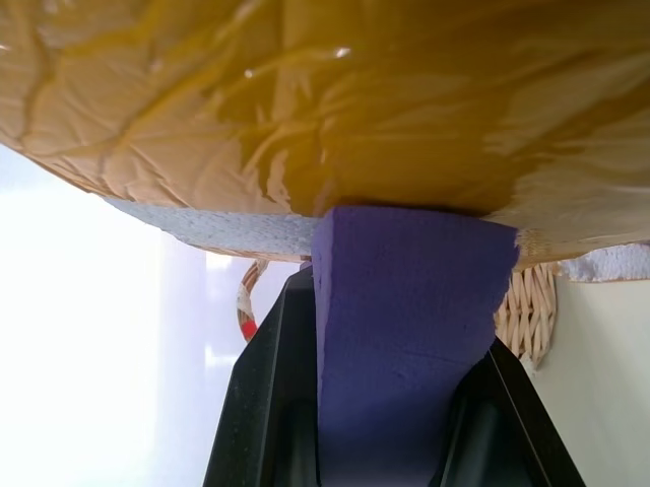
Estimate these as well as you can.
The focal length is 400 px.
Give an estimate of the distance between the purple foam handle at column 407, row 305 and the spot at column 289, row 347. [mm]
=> 21mm
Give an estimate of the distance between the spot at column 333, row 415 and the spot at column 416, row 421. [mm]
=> 14mm
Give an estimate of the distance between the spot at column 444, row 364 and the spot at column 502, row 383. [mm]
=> 11mm
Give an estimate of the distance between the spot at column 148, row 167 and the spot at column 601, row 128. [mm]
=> 60mm
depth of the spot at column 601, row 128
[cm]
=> 4.4cm
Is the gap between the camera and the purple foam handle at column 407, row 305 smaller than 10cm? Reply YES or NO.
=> YES
